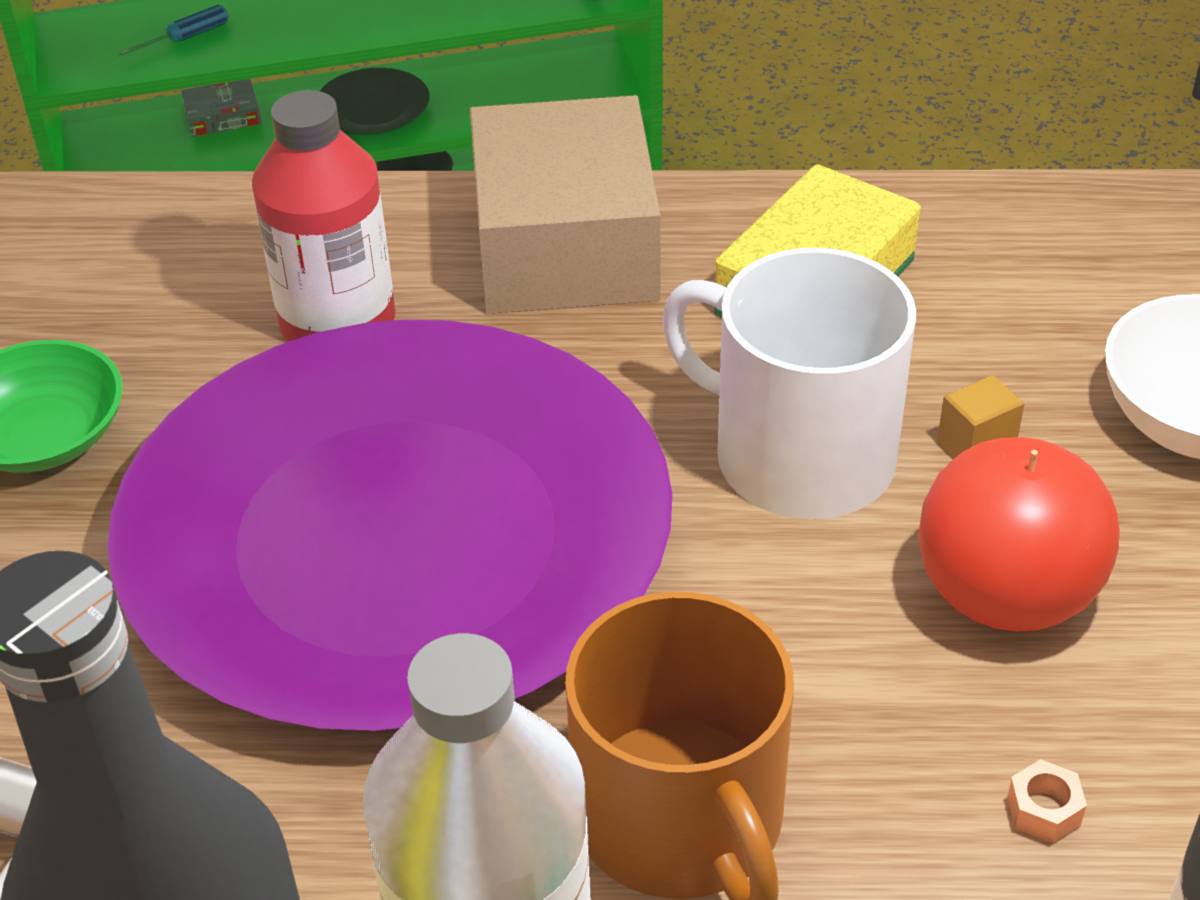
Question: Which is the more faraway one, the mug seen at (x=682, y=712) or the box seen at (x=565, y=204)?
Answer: My answer is the box.

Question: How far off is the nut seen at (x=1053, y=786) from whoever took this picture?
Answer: I'd estimate 722 mm.

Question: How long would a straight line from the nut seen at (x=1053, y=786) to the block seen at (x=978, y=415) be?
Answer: Estimated: 185 mm.

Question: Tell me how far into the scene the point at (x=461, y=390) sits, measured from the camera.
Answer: Roughly 885 mm from the viewpoint.

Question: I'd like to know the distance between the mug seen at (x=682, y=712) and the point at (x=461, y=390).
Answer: Straight line: 218 mm.

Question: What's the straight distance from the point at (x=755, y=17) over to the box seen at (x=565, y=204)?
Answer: Around 1861 mm.

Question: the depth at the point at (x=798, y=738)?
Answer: Estimated at 748 mm.

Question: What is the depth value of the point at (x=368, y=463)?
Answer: Looks like 860 mm.

